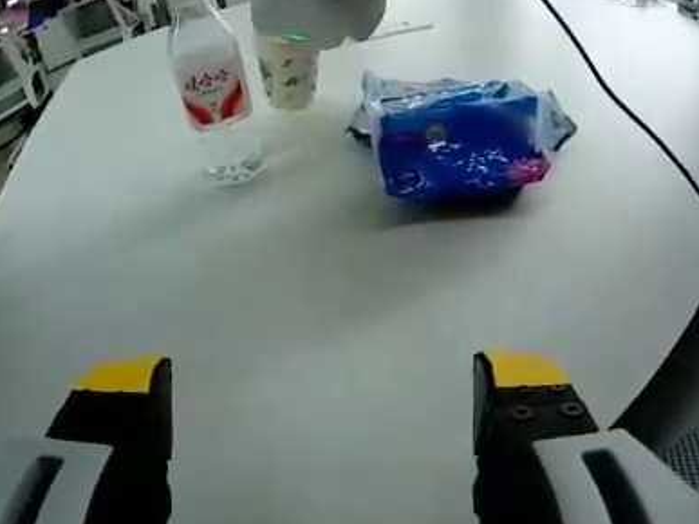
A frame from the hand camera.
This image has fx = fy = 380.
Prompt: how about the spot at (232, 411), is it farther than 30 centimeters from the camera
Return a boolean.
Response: false

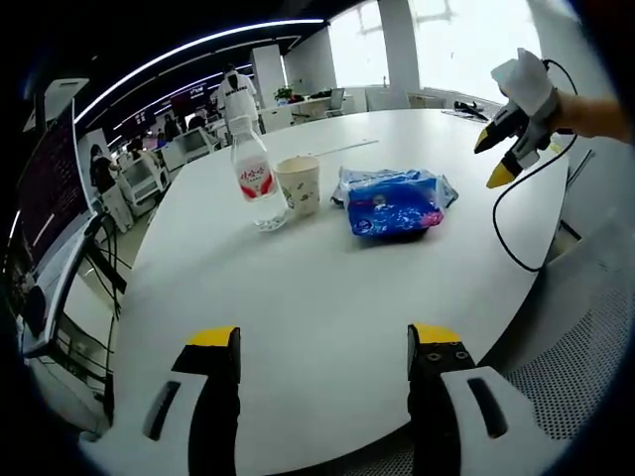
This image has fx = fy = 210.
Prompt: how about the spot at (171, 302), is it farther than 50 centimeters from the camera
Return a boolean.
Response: false

